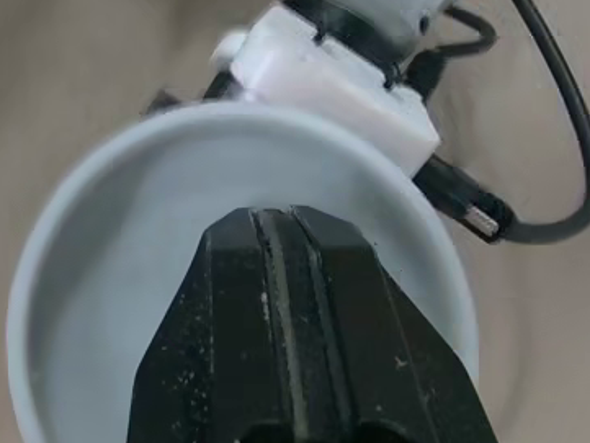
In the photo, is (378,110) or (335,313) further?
(378,110)

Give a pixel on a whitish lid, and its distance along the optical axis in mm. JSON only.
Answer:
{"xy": [121, 316], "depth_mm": 95}

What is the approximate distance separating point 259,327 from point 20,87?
0.617 ft

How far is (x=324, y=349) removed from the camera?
0.213 ft

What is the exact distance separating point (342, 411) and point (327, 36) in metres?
0.130

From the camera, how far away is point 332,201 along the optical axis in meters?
0.108

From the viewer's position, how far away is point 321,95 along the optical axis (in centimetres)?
15.5

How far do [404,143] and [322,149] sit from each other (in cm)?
6.0

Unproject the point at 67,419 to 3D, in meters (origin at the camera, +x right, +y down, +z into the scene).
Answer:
(-0.032, 0.028, 0.088)

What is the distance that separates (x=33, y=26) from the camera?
0.725 feet

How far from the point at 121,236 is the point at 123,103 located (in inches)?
5.81

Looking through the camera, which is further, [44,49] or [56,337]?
[44,49]

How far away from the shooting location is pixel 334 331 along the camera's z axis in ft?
0.216

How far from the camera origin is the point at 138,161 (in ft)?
0.303

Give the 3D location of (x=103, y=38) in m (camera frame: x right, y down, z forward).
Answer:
(-0.072, -0.069, 0.230)

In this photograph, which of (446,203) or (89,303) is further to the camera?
(446,203)

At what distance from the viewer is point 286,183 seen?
0.106 meters

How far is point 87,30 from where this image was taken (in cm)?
22.8
